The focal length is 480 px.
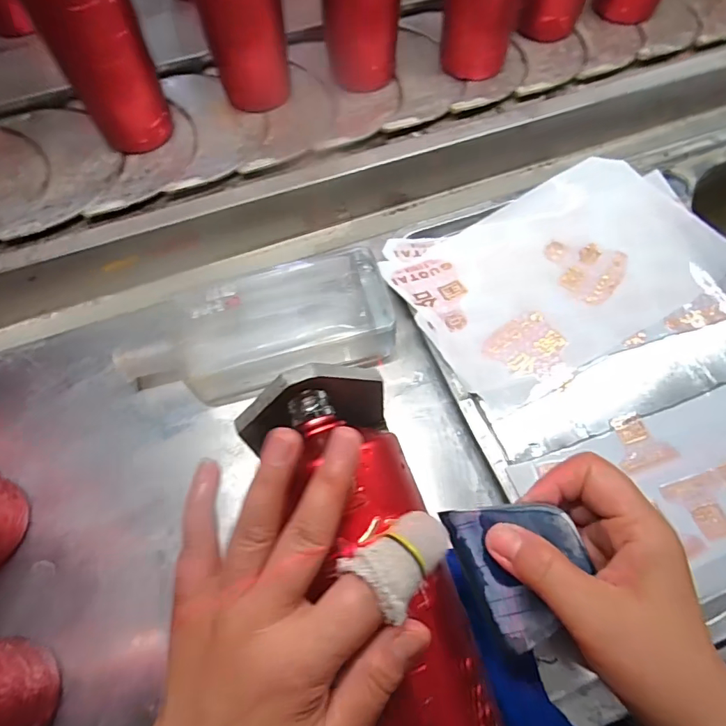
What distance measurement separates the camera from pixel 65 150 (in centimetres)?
50.3

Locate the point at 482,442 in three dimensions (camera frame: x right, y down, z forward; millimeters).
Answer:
(91, 61, 361)

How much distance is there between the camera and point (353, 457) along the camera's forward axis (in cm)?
20.9

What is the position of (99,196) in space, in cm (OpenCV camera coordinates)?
(-25.9, -16.3, 46.6)

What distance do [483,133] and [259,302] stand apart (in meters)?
0.290

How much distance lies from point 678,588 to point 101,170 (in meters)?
0.574

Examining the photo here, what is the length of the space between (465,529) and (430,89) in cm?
48.2

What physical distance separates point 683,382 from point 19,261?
0.579 metres

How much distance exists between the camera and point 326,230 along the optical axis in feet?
1.701

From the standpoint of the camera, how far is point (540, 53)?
21.89 inches

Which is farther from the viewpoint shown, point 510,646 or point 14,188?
point 14,188

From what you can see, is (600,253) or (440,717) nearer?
(440,717)

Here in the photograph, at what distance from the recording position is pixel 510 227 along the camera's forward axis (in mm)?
463

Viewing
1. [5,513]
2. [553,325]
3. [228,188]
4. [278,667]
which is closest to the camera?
[278,667]

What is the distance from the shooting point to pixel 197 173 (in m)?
0.476

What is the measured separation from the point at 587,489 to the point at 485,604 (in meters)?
0.078

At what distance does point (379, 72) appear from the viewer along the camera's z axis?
1.668 ft

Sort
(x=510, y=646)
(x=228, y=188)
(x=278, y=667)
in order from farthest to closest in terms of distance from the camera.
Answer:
(x=228, y=188) > (x=510, y=646) > (x=278, y=667)

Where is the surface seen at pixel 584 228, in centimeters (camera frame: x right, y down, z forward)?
(21.3, -12.9, 45.6)

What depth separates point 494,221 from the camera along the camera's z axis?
465 millimetres

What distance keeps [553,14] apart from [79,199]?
21.77 inches

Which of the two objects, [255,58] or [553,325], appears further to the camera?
[255,58]

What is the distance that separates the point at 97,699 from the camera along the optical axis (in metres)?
0.311
